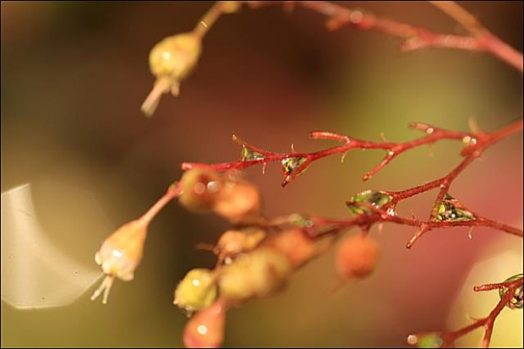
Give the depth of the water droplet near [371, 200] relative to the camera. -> 8.6 centimeters
